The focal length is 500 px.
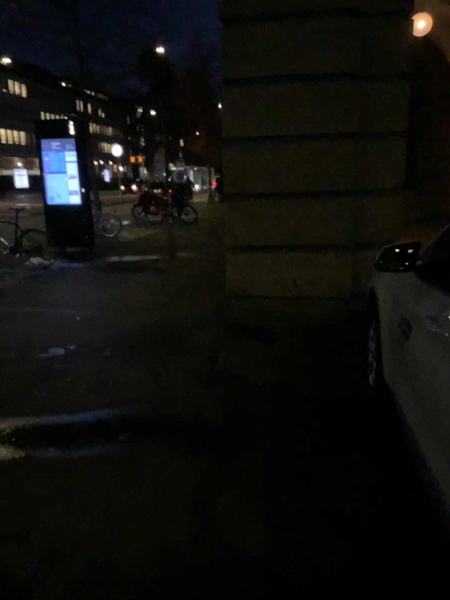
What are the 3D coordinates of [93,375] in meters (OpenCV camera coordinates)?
(-0.97, 0.61, 3.76)

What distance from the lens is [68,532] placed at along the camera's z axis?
2094 mm

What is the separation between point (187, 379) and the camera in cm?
372

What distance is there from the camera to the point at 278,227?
15.9 feet

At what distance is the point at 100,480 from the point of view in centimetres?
245

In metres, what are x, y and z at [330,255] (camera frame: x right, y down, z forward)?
(1.03, -0.37, 4.86)

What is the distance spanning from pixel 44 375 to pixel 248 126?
2797mm

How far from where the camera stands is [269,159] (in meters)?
4.71

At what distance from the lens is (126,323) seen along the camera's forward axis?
4984 mm

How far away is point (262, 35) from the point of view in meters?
4.43

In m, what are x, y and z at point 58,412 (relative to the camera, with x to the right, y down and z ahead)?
(-1.04, 0.75, 3.16)

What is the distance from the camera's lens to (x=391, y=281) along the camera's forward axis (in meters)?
2.50

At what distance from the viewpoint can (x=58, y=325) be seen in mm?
4879

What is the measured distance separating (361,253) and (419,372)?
2.98 m
